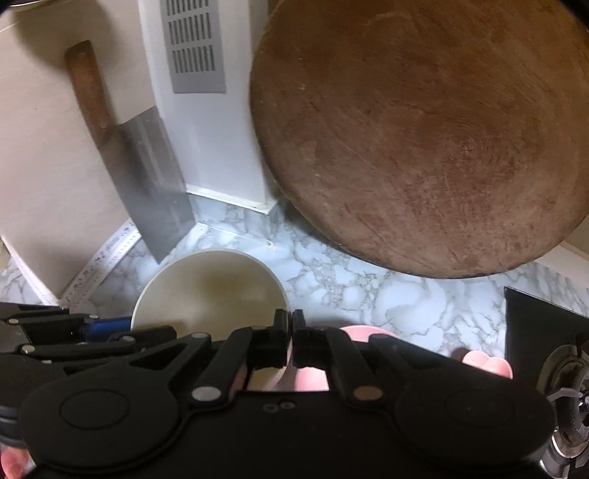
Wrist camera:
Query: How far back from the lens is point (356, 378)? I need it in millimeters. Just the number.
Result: 63
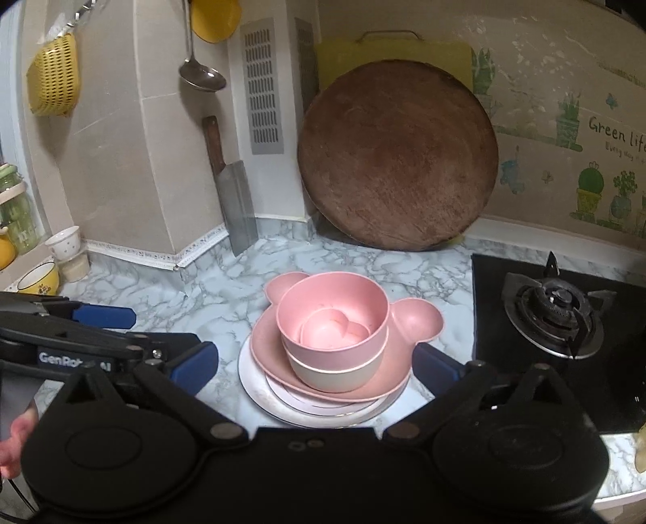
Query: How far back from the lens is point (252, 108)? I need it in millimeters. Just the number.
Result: 551
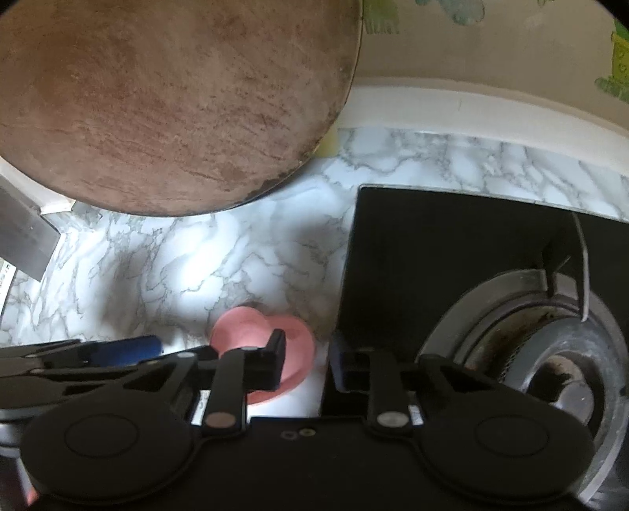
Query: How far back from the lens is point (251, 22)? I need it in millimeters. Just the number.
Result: 105
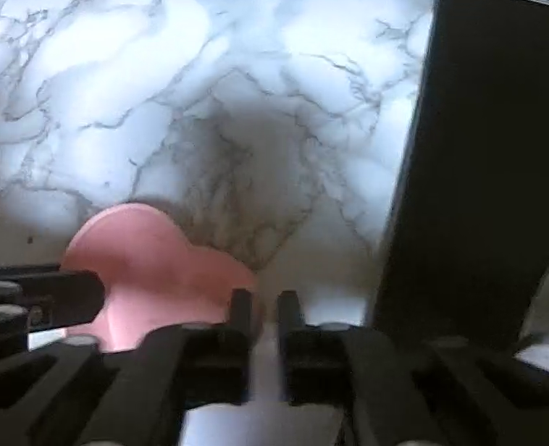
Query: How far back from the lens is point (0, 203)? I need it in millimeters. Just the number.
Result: 225
